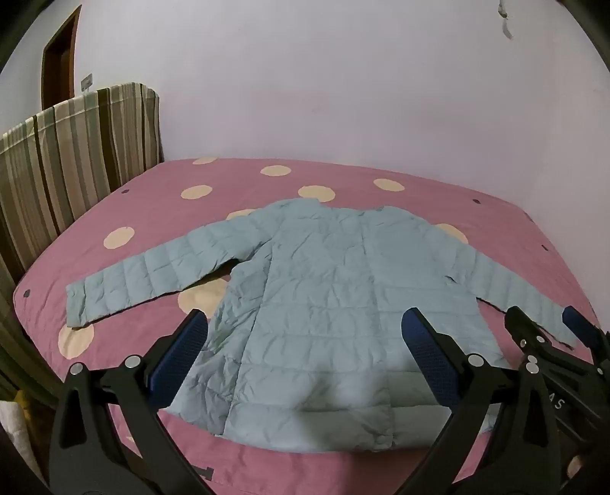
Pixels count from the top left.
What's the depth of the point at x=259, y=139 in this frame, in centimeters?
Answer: Around 89.6 cm.
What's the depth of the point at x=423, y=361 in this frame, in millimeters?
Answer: Estimated at 83 mm.
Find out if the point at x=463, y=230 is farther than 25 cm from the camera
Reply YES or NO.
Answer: YES
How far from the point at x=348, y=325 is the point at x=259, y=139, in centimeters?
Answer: 85.2 cm
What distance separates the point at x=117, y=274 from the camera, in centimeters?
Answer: The camera is 35.8 cm from the point at x=117, y=274.
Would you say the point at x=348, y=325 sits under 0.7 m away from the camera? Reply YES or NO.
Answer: YES
